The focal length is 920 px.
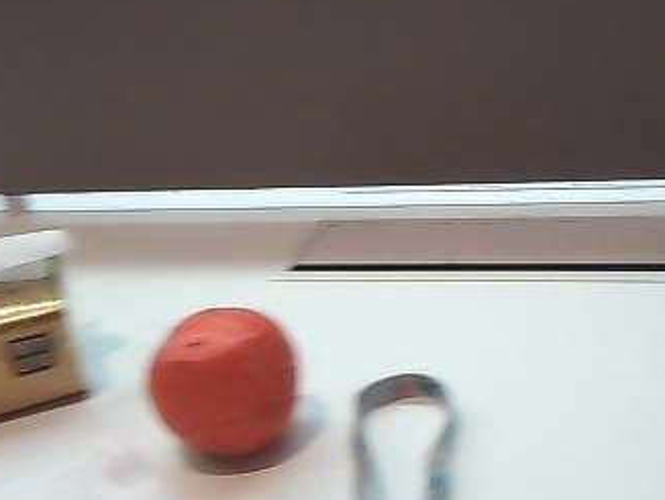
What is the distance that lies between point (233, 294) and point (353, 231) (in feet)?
0.423

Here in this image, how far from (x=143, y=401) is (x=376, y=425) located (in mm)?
142

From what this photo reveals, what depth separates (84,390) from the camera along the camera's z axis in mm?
557

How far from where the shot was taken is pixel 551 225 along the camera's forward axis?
2.301 feet

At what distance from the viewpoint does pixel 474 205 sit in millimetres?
767

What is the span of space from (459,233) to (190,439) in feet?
1.049

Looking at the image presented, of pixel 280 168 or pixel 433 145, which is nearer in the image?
pixel 433 145

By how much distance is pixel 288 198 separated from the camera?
0.849m

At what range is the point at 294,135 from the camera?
0.774 metres

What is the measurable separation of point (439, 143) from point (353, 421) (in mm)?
323

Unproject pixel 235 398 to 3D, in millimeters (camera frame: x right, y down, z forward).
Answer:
(-45, 69, 447)

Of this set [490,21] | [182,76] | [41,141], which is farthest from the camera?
[41,141]

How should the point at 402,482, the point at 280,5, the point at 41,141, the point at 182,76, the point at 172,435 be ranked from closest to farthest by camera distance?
1. the point at 402,482
2. the point at 172,435
3. the point at 280,5
4. the point at 182,76
5. the point at 41,141

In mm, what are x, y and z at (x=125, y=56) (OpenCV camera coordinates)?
(-171, -161, 789)

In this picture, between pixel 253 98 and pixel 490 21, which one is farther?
pixel 253 98

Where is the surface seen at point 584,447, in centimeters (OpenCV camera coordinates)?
(12.0, 9.4, 43.8)

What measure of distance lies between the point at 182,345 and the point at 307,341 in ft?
0.452

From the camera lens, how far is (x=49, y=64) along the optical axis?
814mm

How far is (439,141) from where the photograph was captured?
0.737 metres

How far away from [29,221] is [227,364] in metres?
0.493

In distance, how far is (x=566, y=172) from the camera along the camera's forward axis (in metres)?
0.716

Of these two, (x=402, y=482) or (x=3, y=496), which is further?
(x=3, y=496)

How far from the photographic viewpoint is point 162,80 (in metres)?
0.789
